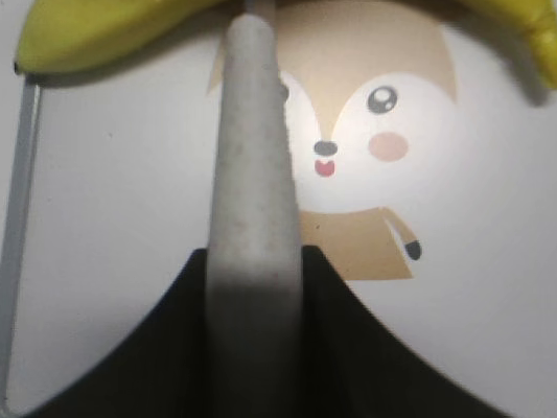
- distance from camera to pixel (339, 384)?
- 72 mm.
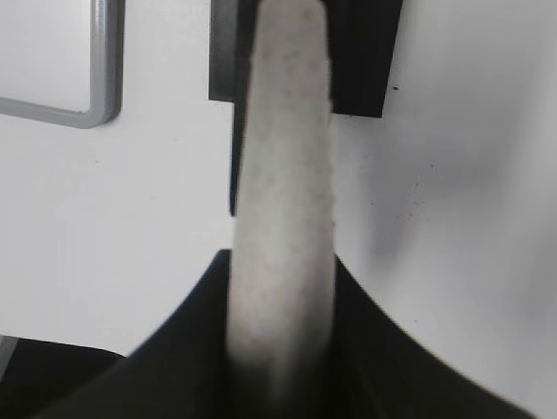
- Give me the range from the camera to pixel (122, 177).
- 230 mm.
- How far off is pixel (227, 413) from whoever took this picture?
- 88 mm.
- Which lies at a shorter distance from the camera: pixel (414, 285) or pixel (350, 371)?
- Pixel (350, 371).
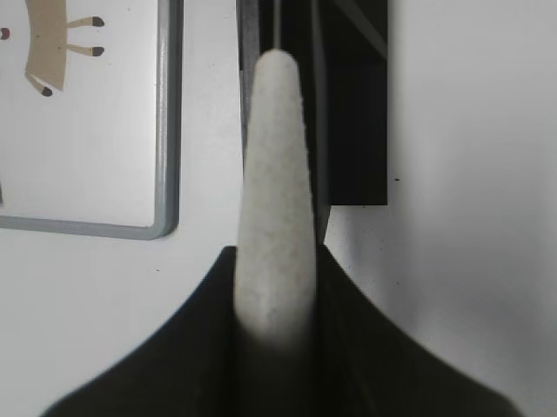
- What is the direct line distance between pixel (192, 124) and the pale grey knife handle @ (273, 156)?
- 149 mm.
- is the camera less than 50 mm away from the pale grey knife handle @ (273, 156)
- No.
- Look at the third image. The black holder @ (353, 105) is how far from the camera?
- 221 mm.
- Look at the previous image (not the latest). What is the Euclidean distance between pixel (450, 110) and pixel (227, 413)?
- 164 mm.
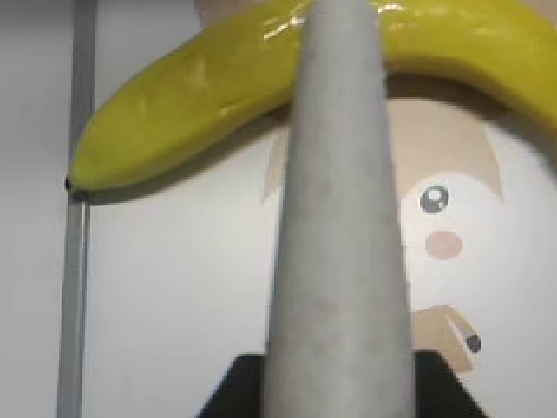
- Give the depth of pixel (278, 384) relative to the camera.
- 95 mm.
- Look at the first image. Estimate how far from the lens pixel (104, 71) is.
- 186 mm.
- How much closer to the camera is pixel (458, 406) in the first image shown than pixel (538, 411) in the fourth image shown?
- 222 mm.
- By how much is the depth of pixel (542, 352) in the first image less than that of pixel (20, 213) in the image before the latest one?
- 87 mm.
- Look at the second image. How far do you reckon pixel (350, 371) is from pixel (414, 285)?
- 187 mm.
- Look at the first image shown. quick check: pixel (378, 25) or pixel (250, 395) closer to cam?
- Pixel (250, 395).
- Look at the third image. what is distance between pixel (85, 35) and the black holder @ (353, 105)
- 150 mm.
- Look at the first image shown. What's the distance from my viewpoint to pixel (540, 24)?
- 156 mm.
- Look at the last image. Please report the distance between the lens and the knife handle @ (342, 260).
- 99 mm.
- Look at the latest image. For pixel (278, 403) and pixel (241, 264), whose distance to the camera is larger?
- Pixel (241, 264).
